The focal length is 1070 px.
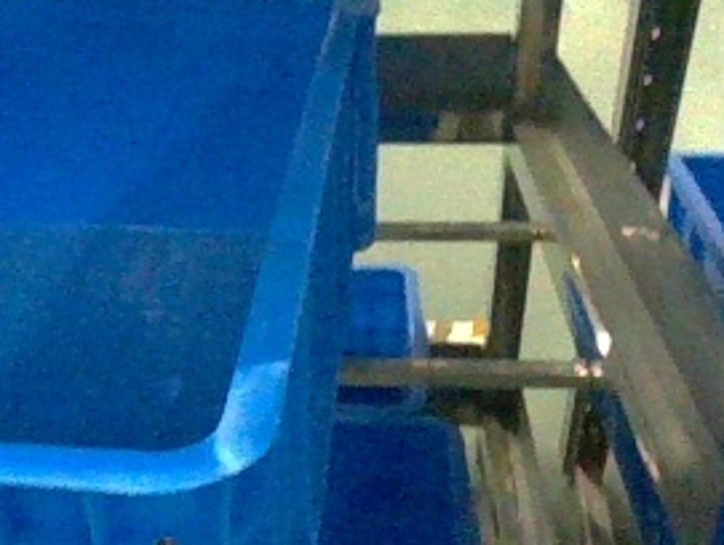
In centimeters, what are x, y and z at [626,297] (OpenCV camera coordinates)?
(16.7, 1.7, 71.8)

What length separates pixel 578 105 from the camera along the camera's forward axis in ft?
3.074

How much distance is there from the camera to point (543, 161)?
3.158 feet

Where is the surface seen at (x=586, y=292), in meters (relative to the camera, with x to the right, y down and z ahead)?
(0.146, 0.014, 0.735)

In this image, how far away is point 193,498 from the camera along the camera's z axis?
0.250 metres

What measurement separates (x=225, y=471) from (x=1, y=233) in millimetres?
487

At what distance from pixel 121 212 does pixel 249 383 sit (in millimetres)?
435

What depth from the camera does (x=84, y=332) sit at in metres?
0.593

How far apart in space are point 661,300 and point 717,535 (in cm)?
26.5

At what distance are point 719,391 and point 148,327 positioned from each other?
30.6 centimetres

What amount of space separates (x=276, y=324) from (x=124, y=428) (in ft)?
0.827

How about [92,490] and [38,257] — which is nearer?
[92,490]

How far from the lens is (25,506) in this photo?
9.95 inches

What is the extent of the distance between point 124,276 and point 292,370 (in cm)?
37.0

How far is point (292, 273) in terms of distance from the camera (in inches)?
12.95

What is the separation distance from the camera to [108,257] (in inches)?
25.99

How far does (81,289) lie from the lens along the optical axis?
0.630 metres

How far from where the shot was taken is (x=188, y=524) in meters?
0.255

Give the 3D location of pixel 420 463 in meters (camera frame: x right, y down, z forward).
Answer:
(0.049, 0.170, 0.959)
